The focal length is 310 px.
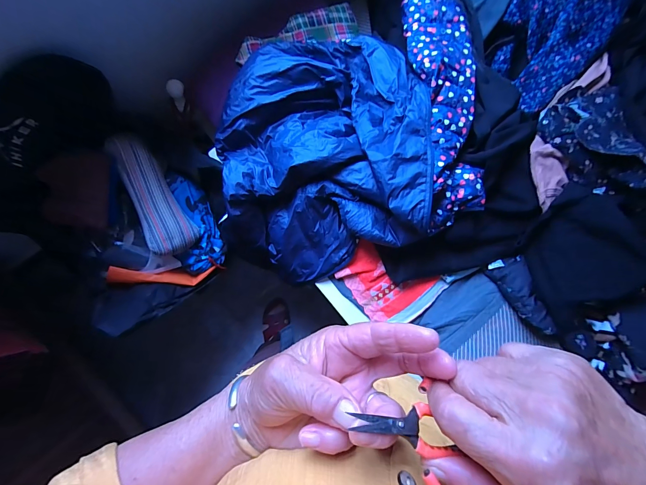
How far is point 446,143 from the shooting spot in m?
0.62

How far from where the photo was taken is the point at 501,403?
15.6 cm

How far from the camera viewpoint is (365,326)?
7.95 inches

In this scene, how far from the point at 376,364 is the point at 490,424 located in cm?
7.8

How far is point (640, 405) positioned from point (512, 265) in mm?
591

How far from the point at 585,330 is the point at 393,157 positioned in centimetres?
60.9

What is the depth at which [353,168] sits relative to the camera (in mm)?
640

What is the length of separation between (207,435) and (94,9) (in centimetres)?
83.8

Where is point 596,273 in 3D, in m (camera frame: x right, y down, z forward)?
(0.562, 0.063, 0.634)

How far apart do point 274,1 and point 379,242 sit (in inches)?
28.63

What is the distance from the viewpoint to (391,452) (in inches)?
8.25

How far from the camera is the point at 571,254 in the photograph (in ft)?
2.11

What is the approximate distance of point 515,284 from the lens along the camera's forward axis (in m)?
0.71

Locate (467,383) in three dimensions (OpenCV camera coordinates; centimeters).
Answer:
(8.0, 7.9, 17.2)

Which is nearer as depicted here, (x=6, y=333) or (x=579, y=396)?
(x=579, y=396)

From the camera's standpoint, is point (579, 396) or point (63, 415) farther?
point (63, 415)

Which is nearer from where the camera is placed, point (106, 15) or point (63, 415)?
point (106, 15)

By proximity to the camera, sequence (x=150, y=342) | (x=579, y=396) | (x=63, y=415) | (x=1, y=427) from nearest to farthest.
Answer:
(x=579, y=396), (x=1, y=427), (x=63, y=415), (x=150, y=342)

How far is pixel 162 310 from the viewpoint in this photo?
742 millimetres

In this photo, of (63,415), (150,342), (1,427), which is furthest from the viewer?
(150,342)

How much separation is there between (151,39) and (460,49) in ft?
2.32

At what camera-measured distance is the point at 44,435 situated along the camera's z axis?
695mm

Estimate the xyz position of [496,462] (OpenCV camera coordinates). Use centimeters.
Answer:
(7.9, 10.0, 14.0)
